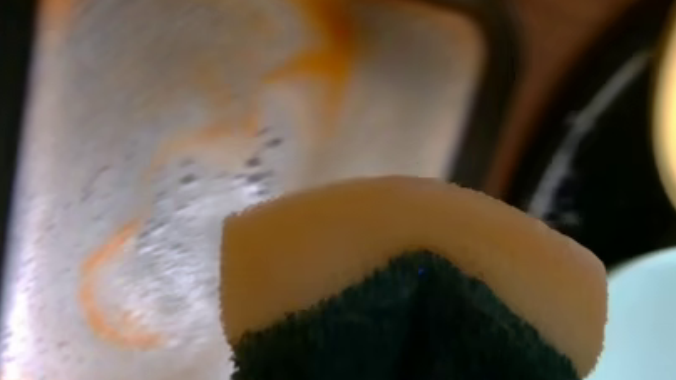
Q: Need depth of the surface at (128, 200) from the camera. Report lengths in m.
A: 0.242
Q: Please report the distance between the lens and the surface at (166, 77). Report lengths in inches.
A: 9.1
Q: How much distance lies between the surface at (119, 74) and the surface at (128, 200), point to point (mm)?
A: 52
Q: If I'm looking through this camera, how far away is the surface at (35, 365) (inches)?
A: 10.2
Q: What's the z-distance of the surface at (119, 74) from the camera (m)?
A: 0.231
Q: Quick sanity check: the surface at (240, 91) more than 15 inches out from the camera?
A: no
